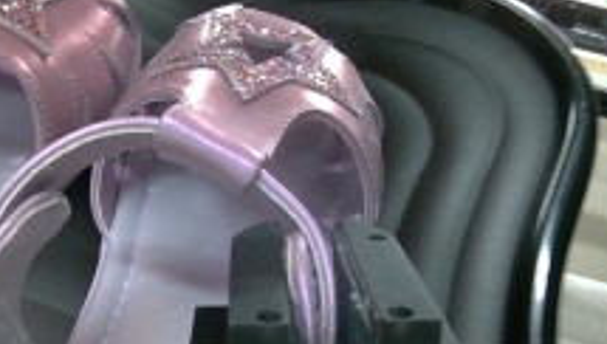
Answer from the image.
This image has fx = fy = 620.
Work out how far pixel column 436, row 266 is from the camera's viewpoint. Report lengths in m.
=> 0.183 metres
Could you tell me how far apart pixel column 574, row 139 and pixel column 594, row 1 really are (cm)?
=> 138.6 centimetres
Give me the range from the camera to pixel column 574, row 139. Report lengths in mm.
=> 211 millimetres
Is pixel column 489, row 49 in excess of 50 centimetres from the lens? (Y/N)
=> N
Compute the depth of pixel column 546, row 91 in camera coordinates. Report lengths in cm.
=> 22.9 centimetres
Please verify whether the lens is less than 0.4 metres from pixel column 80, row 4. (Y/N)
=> Y
